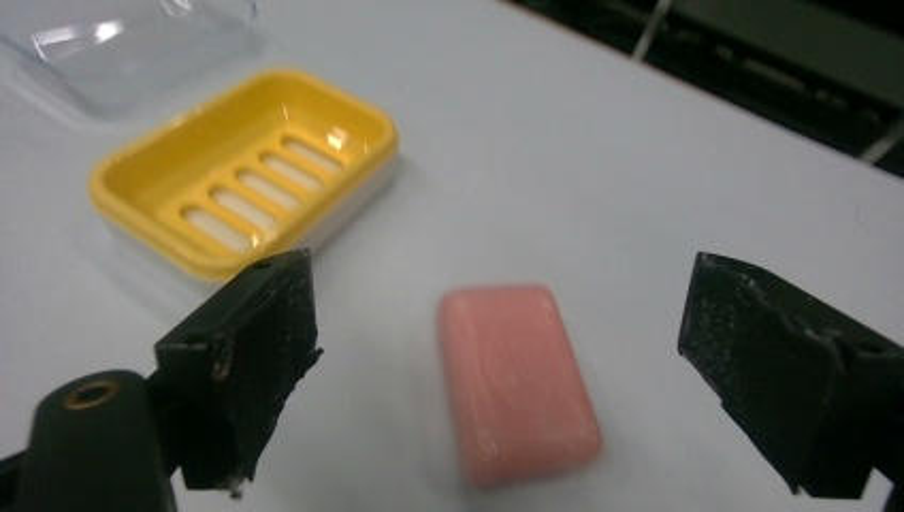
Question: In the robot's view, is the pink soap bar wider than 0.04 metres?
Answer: yep

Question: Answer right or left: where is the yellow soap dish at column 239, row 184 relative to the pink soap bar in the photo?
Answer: left

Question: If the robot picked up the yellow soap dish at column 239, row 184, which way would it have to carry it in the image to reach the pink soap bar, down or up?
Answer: down

